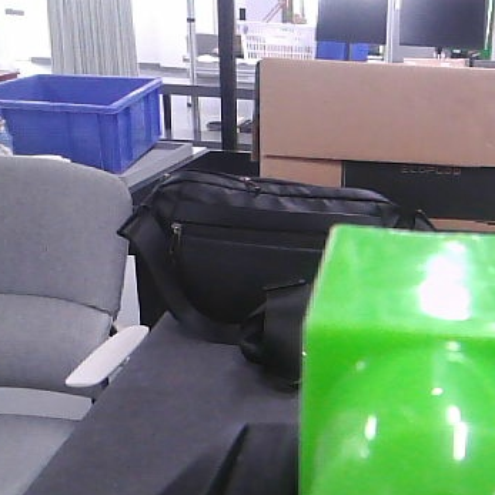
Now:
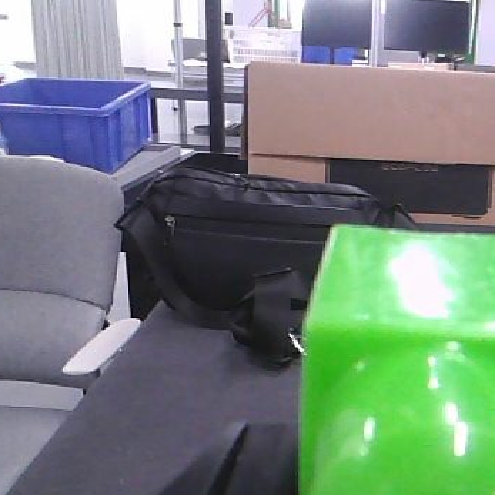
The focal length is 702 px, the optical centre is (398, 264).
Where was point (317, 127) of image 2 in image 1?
[333, 127]
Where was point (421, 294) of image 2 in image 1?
moved
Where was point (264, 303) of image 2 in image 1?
[276, 318]
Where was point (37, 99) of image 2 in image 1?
[47, 96]
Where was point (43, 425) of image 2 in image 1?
[51, 434]
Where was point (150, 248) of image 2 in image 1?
[155, 257]
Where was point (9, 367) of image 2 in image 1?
[13, 374]
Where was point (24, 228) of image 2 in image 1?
[29, 231]
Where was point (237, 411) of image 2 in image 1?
hidden
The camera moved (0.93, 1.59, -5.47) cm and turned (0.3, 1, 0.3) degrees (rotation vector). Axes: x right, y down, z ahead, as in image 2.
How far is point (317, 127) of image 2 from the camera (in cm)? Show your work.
Match in image 1: (333, 127)
Lens distortion: small
Corrected for the turn = (333, 127) rotated by (-0.3, -1, -0.3) degrees = (320, 131)
Shift in y = 131 - 127 = 4 px, too small to triangulate
Depth by eye ≈ 97.4 cm
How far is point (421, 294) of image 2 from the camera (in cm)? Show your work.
Match in image 1: it moved, so can't triangulate
Depth by eye ≈ 9.2 cm
